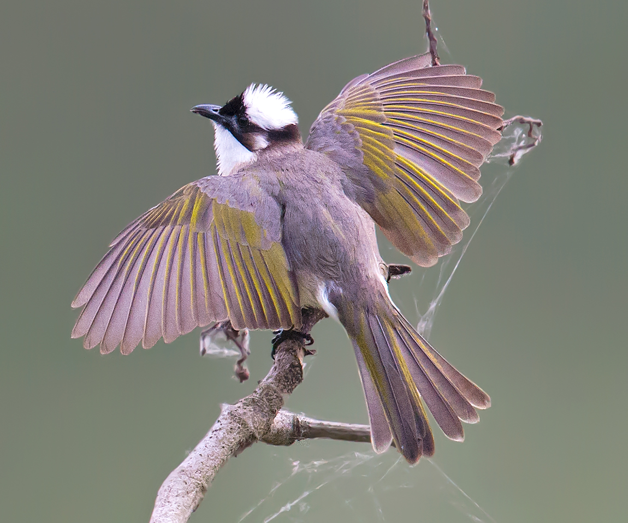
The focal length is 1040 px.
the branch seen at (x=233, y=431) width (real): 0.5 inches
